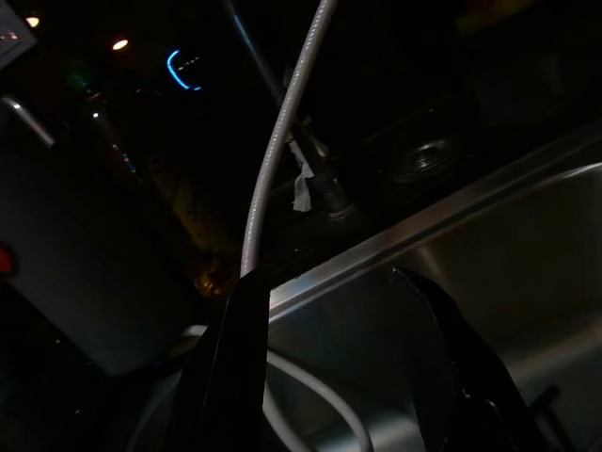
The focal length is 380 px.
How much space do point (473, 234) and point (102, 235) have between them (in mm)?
329

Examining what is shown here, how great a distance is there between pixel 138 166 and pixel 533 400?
0.433 metres

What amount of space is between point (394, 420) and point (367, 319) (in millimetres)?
115

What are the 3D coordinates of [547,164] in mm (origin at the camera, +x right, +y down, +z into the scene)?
(220, -50, 335)

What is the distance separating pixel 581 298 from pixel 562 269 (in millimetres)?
39

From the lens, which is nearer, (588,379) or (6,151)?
(6,151)

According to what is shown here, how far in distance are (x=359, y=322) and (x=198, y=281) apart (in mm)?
173

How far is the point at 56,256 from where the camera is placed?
30.8 cm

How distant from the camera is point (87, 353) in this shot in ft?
1.164

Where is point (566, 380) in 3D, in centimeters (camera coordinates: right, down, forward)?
(25.0, 15.1, 35.3)

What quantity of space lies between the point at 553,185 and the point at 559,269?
0.081 m

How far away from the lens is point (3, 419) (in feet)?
1.363

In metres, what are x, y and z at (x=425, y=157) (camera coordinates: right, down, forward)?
(0.130, -0.066, 0.395)

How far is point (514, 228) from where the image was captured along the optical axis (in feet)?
1.109

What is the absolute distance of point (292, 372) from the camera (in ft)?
1.178

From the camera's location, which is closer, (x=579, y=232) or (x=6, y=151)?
(x=6, y=151)

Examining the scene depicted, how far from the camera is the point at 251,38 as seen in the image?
34.0 centimetres

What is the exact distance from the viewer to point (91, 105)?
34.8 centimetres

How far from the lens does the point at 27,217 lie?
0.294 m

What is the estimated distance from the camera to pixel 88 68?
0.355 m

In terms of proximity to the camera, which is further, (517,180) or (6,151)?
(517,180)
